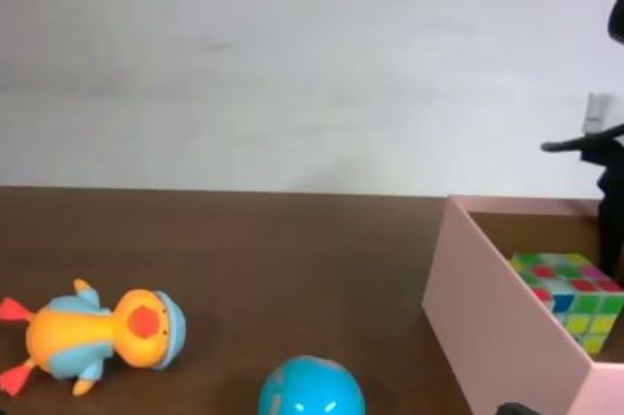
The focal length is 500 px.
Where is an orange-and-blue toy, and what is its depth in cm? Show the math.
Position in the image: (77, 331)
Edges: (26, 337), (184, 337)
Span in pixels = 184 - 26 = 158 px
Real span ≈ 10.0 cm
Distance from the camera = focal length * real span / span in pixels = 500 * 10.0 / 158 = 31.6 cm
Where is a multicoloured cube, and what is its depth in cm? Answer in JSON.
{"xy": [584, 299], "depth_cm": 34.1}
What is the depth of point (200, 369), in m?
0.35
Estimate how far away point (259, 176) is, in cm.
61.7
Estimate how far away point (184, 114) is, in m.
0.58
